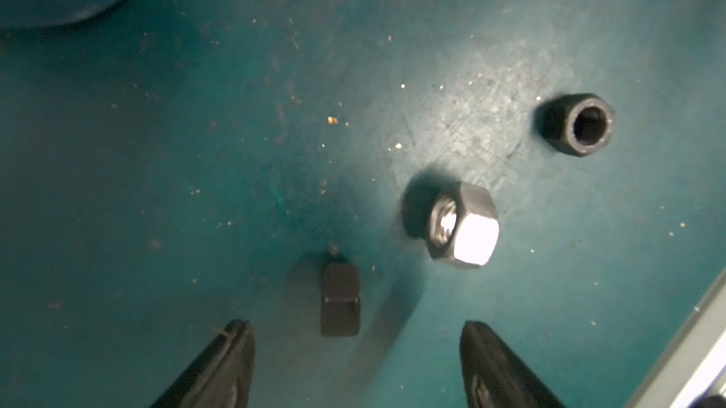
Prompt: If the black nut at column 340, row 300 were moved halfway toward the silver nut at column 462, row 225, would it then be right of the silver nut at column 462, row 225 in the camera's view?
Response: No

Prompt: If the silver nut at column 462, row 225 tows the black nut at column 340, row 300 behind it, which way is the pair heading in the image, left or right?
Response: Right

